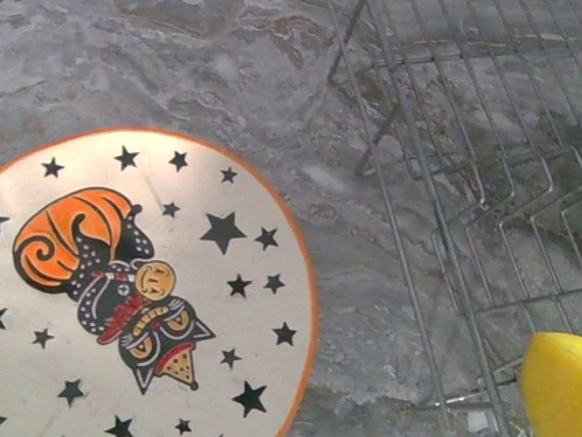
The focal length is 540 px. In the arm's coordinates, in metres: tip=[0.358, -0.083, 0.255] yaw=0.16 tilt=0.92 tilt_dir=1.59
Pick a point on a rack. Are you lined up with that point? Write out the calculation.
Rack: pixel (484, 32)
Going straight down, the gripper lands at: (178, 407)
Offset right in the picture ≈ 0.243 m
Offset up in the picture ≈ 0.295 m
Picture right, in the arm's axes = (cos(yaw), sin(yaw)) = (cos(0.16), sin(0.16)) = (0.987, 0.159)
Picture up, in the arm's axes = (-sin(yaw), cos(yaw)) = (-0.159, 0.987)
Move = offset right × picture right + offset up × picture up = 0.243 × (0.987, 0.159) + 0.295 × (-0.159, 0.987) = (0.193, 0.330) m
New position = tip + move = (0.358, -0.083) + (0.193, 0.330) = (0.551, 0.247) m
Length of the move = √(0.193² + 0.330²) = 0.382 m
Lined up (within 0.02 m)? 0.382 ≥ 0.02, so no
